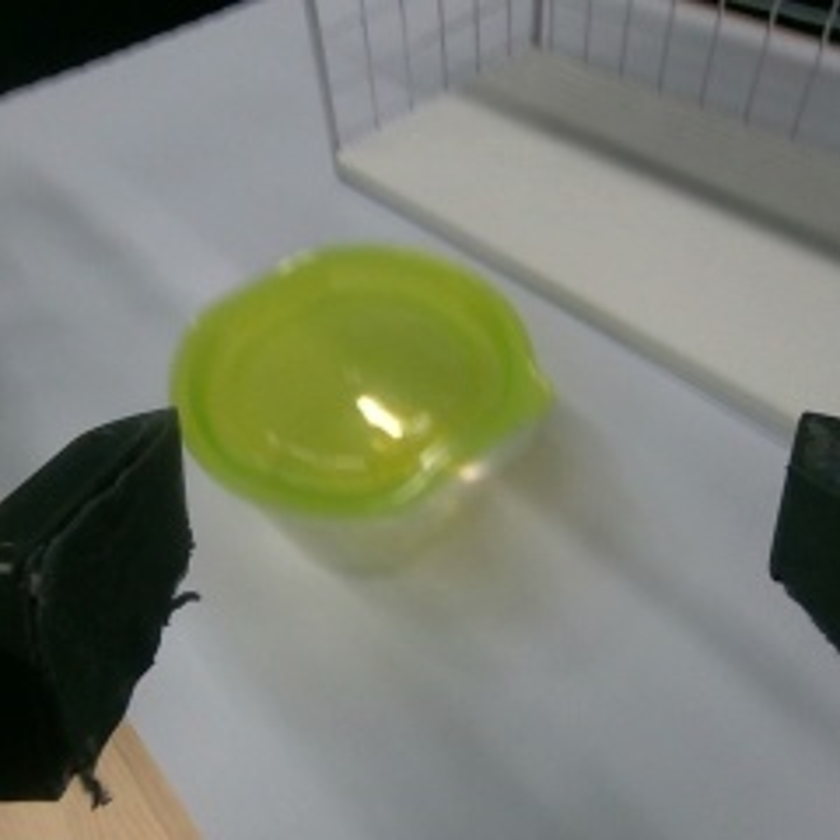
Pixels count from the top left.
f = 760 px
- Would a ruler show the green lid as wider than 200 mm? Write 1 for yes and 0 for no.
= 0
- Where along the depth axis is the green lid, counting from the camera in mm? Digits only.
= 235
